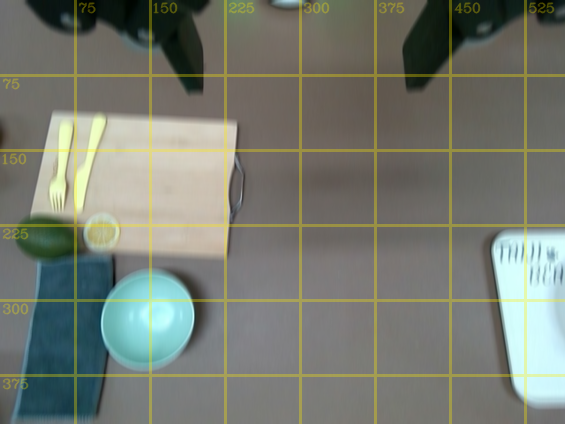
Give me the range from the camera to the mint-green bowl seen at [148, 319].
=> About 52.8 centimeters.
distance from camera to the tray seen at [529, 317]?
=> About 54.9 centimeters.
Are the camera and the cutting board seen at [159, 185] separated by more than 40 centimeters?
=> Yep.
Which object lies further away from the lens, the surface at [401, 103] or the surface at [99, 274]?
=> The surface at [401, 103].
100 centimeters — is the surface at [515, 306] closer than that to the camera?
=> Yep.
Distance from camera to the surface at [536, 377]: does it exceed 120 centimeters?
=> Nope.
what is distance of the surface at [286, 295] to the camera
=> About 54.9 centimeters.
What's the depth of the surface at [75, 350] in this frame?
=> About 51.9 centimeters.
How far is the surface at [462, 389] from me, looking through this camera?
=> About 52.5 centimeters.
